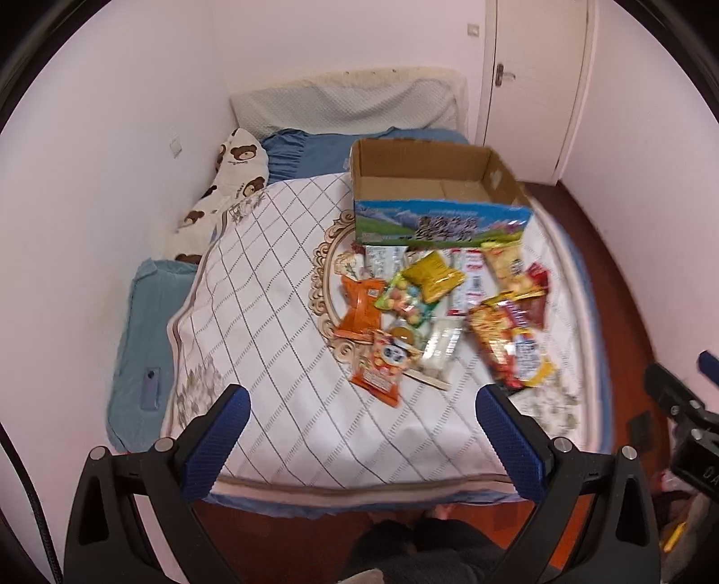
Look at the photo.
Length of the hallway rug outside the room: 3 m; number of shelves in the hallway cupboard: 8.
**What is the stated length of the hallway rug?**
3 m

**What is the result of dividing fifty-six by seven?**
Fifty-six divided by seven equals eight.

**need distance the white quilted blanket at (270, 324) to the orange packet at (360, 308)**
5.5 inches.

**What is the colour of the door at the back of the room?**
White

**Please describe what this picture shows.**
The picture shows a bedroom in which an open box and a group of packaged snacks rest on a bed, with two gripper fingers visible in the foreground.

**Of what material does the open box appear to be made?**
Cardboard

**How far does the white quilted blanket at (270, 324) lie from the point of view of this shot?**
16.2 inches.

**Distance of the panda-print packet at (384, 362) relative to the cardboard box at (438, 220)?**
8.9 inches.

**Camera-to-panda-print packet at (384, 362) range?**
14.8 inches.

